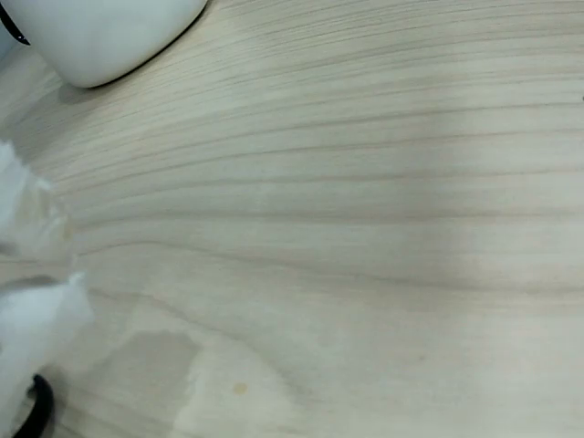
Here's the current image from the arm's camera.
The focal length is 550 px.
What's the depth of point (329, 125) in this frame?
Approximately 114 millimeters.
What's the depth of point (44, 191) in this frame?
Approximately 160 millimeters.
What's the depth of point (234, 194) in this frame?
Approximately 113 millimeters.
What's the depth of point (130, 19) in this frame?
Approximately 168 millimeters.
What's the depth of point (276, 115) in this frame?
Approximately 125 millimeters.
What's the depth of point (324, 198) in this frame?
Approximately 100 millimeters.
